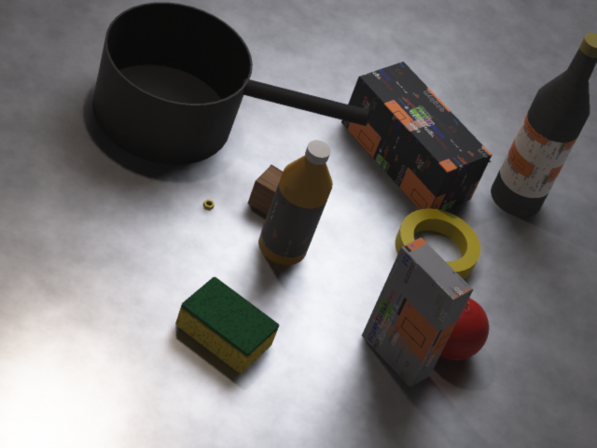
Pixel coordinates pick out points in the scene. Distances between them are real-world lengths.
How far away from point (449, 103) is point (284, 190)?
0.473 metres

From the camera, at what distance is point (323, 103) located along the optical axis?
2.309 m

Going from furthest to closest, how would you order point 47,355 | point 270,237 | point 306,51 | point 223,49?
point 306,51
point 223,49
point 270,237
point 47,355

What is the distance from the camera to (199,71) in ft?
8.090

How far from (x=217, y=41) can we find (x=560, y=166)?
500 mm

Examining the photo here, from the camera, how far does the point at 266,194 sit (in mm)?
2309

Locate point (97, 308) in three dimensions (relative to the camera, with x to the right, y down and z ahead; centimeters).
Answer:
(-24.6, 10.3, 215.0)

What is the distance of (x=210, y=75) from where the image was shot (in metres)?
2.457

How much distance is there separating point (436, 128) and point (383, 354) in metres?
0.359

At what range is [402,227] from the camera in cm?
234.8

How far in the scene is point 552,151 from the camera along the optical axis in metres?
2.365

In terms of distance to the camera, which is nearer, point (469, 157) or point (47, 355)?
point (47, 355)

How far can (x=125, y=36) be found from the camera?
239.9 cm

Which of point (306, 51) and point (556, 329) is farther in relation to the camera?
point (306, 51)

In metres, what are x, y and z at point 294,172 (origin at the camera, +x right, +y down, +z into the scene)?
(-0.005, -0.065, 2.190)

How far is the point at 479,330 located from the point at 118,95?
560 millimetres

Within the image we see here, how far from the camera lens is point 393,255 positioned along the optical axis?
2343 millimetres
